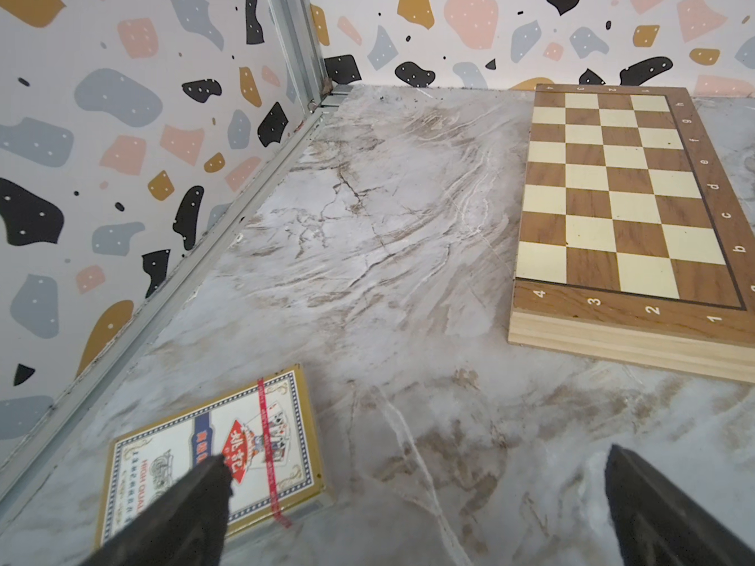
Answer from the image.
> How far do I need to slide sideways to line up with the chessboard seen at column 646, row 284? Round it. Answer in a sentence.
My estimate is 0.11 m right.
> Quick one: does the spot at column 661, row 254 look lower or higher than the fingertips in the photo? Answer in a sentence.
The spot at column 661, row 254 is higher in the photo.
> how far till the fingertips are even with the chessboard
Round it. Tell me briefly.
0.10 m in the pointing direction.
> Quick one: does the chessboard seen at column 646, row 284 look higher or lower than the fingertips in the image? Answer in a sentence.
In the image, the chessboard seen at column 646, row 284 appears higher than the fingertips.
